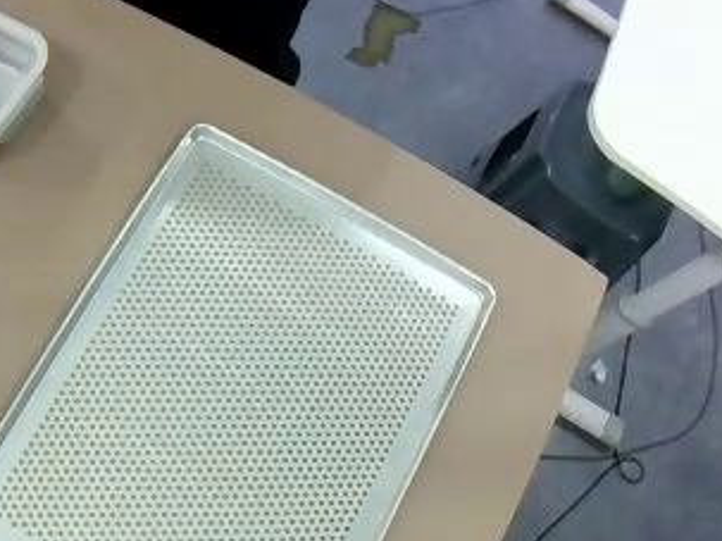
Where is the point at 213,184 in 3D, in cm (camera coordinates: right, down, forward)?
(-12.6, -7.5, 73.7)

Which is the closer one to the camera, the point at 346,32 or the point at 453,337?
the point at 453,337

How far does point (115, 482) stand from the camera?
62.8 centimetres

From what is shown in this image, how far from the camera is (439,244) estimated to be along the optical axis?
0.776m

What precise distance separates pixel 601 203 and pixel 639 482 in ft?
2.155

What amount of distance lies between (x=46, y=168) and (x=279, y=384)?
0.274 metres

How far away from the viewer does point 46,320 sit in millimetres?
659

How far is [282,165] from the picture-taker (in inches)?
29.36

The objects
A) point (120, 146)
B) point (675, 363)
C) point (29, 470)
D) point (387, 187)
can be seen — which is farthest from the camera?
point (675, 363)

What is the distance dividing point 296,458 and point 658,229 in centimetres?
98.6

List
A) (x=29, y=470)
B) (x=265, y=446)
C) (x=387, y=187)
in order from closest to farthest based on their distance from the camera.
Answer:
1. (x=29, y=470)
2. (x=265, y=446)
3. (x=387, y=187)

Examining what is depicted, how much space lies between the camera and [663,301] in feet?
4.032

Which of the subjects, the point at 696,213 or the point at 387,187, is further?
the point at 696,213

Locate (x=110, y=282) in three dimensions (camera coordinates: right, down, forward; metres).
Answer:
(-0.203, 0.008, 0.683)

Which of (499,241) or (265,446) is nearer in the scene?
(265,446)

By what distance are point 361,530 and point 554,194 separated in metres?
0.897

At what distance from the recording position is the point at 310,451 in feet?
2.225

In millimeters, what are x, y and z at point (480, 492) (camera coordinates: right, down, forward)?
(104, 183, 707)

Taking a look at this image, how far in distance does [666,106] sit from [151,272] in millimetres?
593

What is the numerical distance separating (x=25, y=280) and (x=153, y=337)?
117 mm

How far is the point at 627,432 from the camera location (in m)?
1.761

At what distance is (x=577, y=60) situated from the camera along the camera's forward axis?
6.911 feet

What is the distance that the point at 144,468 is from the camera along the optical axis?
0.638 m
